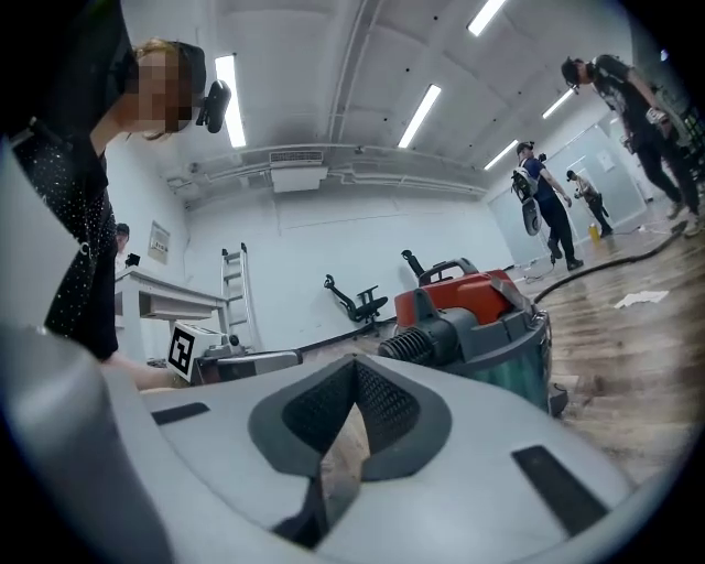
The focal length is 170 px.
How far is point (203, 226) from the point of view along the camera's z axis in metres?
2.552

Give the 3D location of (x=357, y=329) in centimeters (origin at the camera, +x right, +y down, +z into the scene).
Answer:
(4.8, 89.7, 284.7)

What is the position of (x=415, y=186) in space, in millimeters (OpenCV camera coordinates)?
(1547, -2335, 3779)

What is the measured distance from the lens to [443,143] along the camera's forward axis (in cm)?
350.3

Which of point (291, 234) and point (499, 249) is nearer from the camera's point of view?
point (291, 234)

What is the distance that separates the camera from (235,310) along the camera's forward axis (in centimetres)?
235.9

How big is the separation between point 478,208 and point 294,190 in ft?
19.683

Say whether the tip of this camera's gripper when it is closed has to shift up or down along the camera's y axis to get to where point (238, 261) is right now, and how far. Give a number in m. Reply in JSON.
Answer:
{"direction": "up", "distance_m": 0.358}

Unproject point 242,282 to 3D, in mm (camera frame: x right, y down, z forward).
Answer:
(-1759, 60, 2341)

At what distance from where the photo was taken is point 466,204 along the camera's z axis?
4.744 meters

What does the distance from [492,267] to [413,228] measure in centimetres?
300.9

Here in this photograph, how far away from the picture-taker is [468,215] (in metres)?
4.585

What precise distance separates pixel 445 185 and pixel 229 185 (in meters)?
5.384

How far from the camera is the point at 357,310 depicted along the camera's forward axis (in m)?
2.495

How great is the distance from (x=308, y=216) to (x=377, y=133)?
2.392 meters

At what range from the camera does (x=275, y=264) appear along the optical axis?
9.187 feet

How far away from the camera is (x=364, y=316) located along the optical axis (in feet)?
8.245

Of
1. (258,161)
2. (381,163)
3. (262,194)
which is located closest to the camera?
(258,161)

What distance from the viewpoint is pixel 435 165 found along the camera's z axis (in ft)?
13.366

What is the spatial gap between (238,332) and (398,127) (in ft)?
16.648

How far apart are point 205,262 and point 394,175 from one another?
4.179 m

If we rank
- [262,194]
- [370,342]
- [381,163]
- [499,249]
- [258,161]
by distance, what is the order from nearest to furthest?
[370,342] → [258,161] → [262,194] → [381,163] → [499,249]

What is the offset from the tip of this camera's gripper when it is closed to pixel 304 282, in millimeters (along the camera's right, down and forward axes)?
(-872, 13, 2747)

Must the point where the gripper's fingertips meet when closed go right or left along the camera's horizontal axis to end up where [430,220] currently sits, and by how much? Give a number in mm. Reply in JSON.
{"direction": "right", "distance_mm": 1971}

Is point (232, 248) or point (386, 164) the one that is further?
point (386, 164)

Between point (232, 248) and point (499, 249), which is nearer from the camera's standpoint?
point (232, 248)

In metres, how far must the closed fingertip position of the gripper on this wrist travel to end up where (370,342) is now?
2.173
